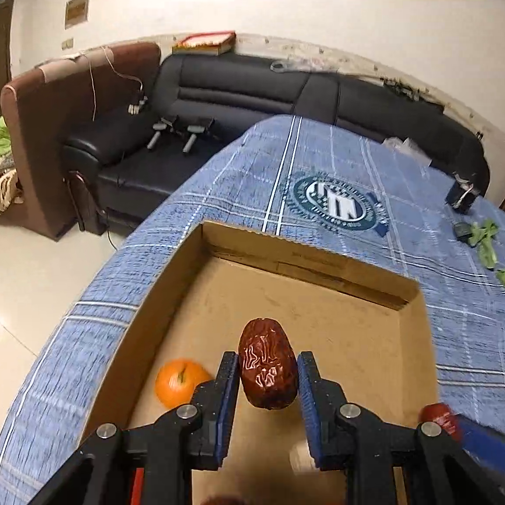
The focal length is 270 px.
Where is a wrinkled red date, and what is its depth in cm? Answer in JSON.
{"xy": [268, 370], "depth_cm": 10.7}
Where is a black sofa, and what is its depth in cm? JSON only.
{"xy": [252, 100], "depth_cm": 105.1}
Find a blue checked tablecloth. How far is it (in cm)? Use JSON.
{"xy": [358, 170], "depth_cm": 42.4}
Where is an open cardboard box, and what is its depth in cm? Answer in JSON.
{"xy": [309, 262], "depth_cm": 22.5}
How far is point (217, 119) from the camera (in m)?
1.081
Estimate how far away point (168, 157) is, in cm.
99.8
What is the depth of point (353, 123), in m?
1.030
